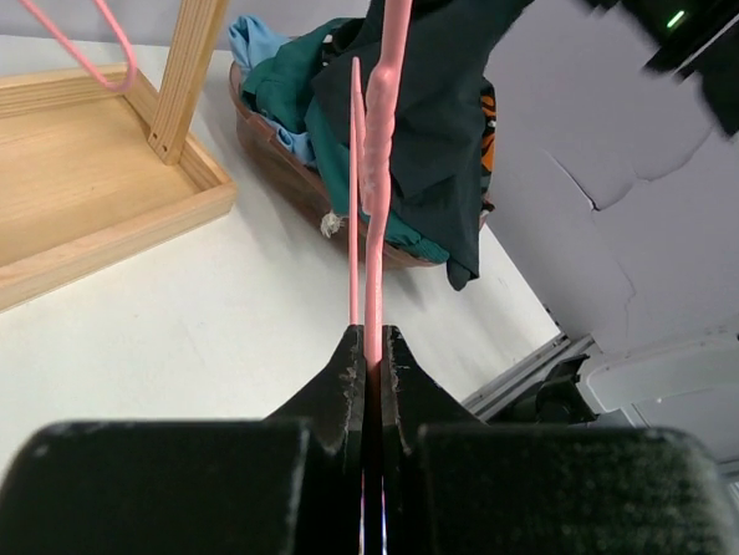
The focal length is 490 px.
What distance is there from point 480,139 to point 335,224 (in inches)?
8.61

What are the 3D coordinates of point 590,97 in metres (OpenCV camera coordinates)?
(0.389, -0.317, 0.826)

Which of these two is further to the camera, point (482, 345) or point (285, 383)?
point (482, 345)

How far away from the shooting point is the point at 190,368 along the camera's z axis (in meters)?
0.532

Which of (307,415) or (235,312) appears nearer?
(307,415)

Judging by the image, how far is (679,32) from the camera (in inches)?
15.69

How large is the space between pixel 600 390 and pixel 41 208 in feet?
2.274

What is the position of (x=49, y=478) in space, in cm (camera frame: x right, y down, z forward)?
(-2.0, 1.3, 3.1)

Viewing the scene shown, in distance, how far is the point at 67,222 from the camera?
1.783 feet

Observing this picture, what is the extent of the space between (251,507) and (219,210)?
25.43 inches

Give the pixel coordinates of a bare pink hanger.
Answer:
(376, 222)

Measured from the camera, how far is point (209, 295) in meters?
0.588

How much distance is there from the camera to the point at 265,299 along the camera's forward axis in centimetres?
62.4

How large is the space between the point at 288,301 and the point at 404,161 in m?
0.237

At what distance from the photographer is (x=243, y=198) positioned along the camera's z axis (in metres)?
0.693

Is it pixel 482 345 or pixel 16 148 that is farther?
pixel 482 345

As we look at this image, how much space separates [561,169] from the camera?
89.3cm

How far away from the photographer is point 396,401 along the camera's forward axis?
0.280ft
